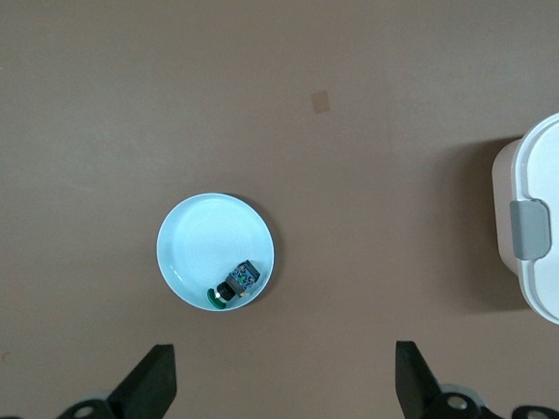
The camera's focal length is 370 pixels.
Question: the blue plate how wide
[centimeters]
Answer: 18.7

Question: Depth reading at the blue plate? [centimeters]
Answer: 59.2

